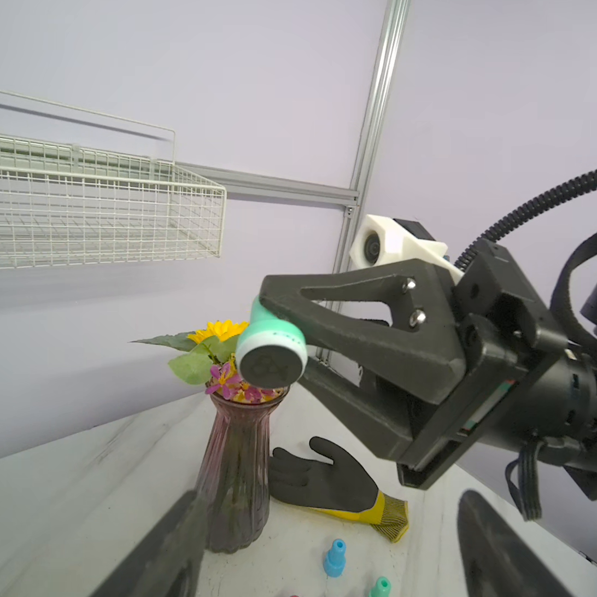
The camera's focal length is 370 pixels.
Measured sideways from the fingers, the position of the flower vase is twelve centimetres left.
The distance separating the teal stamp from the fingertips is five centimetres.
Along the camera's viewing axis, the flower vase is forty-four centimetres out.
